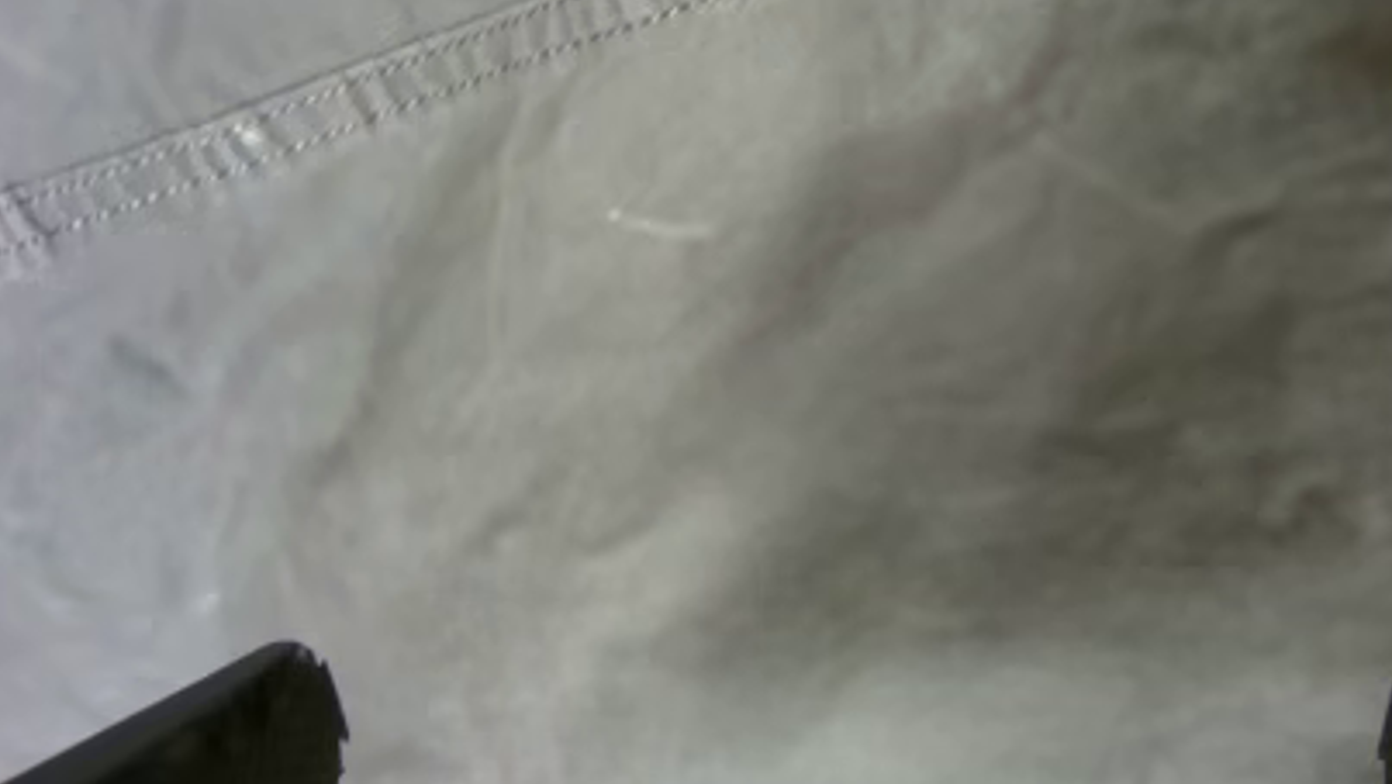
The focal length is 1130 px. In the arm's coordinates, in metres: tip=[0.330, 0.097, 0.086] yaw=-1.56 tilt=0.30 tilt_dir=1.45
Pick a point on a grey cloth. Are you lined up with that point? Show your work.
Grey cloth: pixel (1172, 267)
Where the gripper would land: (1039, 302)
Offset right in the image ~ 0.019 m
Offset up in the image ~ 0.009 m
Image right, in the arm's axes = (cos(yaw), sin(yaw)) = (cos(-1.56), sin(-1.56)) = (0.011, -1.000)
Image up, in the arm's axes = (-sin(yaw), cos(yaw)) = (1.000, 0.011)
Move = offset right * image right + offset up * image up = 0.019 * (0.011, -1.000) + 0.009 * (1.000, 0.011) = (0.009, -0.019) m
Goal = tip + move = (0.330, 0.097) + (0.009, -0.019) = (0.339, 0.078) m
Length of the move = sqrt(0.009**2 + (-0.019)**2) = 0.021 m
Lined up (within 0.02 m)? 0.021 >= 0.02, so no
